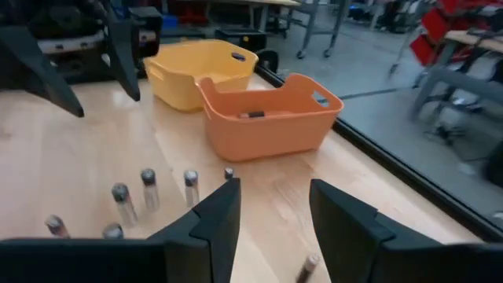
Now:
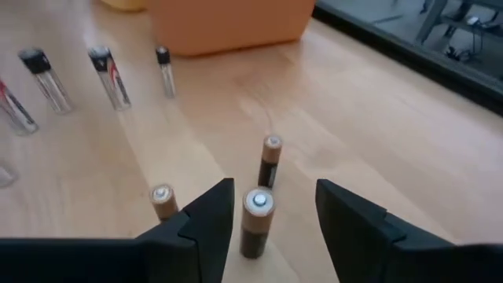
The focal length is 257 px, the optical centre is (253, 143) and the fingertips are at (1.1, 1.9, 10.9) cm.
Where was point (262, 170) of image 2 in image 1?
[302, 275]
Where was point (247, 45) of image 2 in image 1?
[278, 153]
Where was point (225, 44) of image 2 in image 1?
[263, 154]
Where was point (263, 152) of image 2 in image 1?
[305, 264]
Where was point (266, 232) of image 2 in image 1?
out of view
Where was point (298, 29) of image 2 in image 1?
[317, 140]
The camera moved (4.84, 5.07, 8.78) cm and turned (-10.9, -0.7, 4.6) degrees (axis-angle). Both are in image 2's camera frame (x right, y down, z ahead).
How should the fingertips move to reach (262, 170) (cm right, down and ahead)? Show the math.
Same point in image 1: (302, 275)
Lens distortion: small
Without the rotation = (302, 275) rotated by (10.9, 0.7, -4.6) degrees = (309, 214)
Shift in x = 309 - 262 = 47 px
Pixels from centre = 309 - 253 = 56 px
Depth = (focal length × move right - pixels from centre × move ahead) / shift = (257 × 4.84 - 56 × 8.78) / 47 = (1243.88 - 491.68) / 47 = 752.2 / 47 = 16.0 cm
Right of the camera = (x - centre x) × depth / focal length = (262 - 253) × 16.0 / 257 = 0.6 cm
Down from the camera = (y - centre y) × depth / focal length = (170 - 143) × 16.0 / 257 = 1.7 cm
Offset = (right, down, depth) - fingertips = (0.6, 1.7, 16.0) - (1.1, 1.9, 10.9) = (-0.5, -0.2, 5.1) cm
If I closed now, would that point be between the fingertips? no
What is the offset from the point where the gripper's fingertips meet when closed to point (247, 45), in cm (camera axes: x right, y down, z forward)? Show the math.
Same point in image 1: (278, 153)
Lens distortion: small
Without the rotation = (278, 153) rotated by (10.9, 0.7, -4.6) degrees = (280, 102)
Shift in y = 102 - 45 = 57 px
Pixels from centre = 102 - 143 = -41 px
Depth = (focal length × move down - pixels from centre × move ahead) / shift = (257 × 5.07 - (-41) × 8.78) / 57 = (1302.99 - (-359.98)) / 57 = 1662.97 / 57 = 29.2 cm
Right of the camera = (x - centre x) × depth / focal length = (247 - 253) × 29.2 / 257 = -0.7 cm
Down from the camera = (y - centre y) × depth / focal length = (45 - 143) × 29.2 / 257 = -11.1 cm
Offset = (right, down, depth) - fingertips = (-0.7, -11.1, 29.2) - (1.1, 1.9, 10.9) = (-1.8, -13.0, 18.3) cm
If I closed now, would that point be between the fingertips? no
